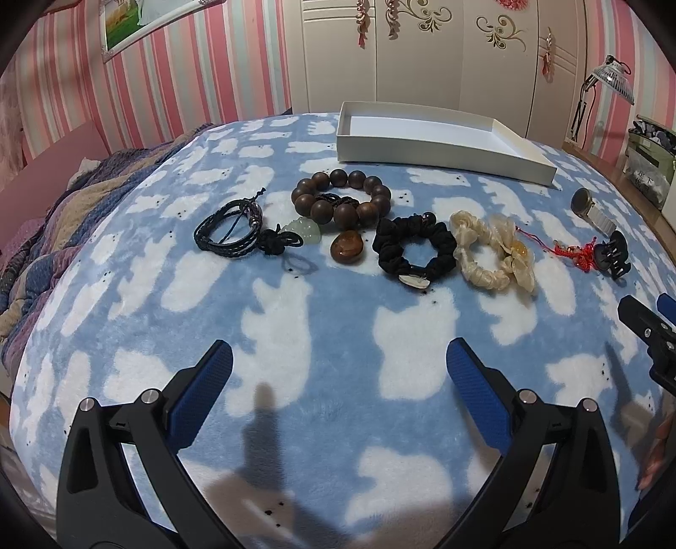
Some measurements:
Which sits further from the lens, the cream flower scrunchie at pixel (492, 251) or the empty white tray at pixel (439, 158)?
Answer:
The empty white tray
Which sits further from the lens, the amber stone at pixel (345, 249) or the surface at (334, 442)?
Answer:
The amber stone at pixel (345, 249)
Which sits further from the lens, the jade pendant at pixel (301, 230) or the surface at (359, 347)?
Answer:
The jade pendant at pixel (301, 230)
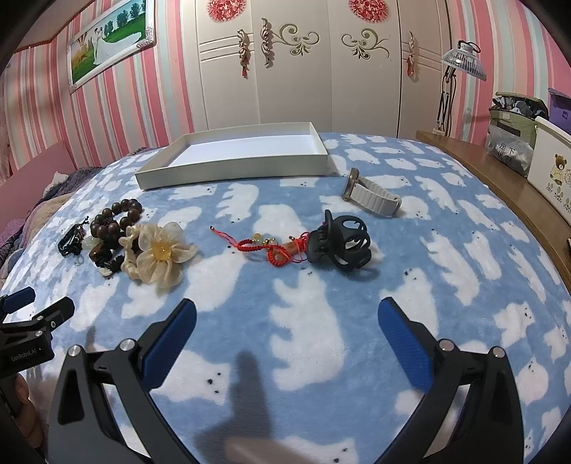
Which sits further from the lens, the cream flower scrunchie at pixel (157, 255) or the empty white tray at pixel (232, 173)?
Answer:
The empty white tray
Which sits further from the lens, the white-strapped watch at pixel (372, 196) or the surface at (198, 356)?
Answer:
The white-strapped watch at pixel (372, 196)
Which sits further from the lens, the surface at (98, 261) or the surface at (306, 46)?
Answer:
The surface at (306, 46)
